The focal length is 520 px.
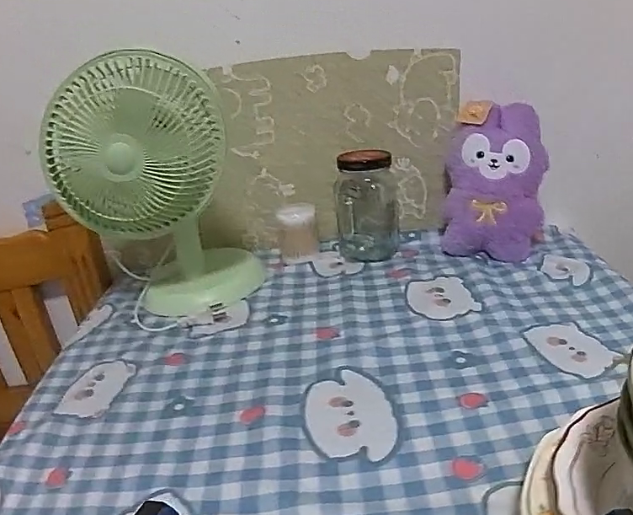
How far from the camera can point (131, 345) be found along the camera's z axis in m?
0.565

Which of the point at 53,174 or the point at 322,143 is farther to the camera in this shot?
the point at 322,143

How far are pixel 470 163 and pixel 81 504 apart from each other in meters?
0.590

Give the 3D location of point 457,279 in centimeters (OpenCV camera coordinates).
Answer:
(17.0, 2.4, 61.3)

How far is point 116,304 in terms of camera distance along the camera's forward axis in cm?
67.9

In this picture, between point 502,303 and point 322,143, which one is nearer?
point 502,303

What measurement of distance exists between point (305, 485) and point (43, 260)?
24.29 inches

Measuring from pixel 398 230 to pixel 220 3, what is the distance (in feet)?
1.345

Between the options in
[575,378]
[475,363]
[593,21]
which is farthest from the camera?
[593,21]

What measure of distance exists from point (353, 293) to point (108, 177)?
31.1 cm

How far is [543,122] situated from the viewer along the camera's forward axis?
0.708m

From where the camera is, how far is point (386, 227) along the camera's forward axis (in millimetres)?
683

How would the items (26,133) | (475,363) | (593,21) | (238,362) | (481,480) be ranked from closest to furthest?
(481,480)
(475,363)
(238,362)
(593,21)
(26,133)

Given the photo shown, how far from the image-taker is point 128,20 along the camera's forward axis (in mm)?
656

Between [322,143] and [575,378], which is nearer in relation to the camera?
[575,378]

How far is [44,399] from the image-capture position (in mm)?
486

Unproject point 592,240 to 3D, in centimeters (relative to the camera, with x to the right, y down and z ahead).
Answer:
(45.0, -4.3, 77.2)

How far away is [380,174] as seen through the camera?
65.9 centimetres

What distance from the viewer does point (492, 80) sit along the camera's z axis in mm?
689

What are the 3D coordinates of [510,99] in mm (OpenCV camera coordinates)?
(273, -241, 700)

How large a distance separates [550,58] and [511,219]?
26.9 centimetres

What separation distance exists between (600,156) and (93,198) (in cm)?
71.3

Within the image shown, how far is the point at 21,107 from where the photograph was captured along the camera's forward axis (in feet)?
2.269
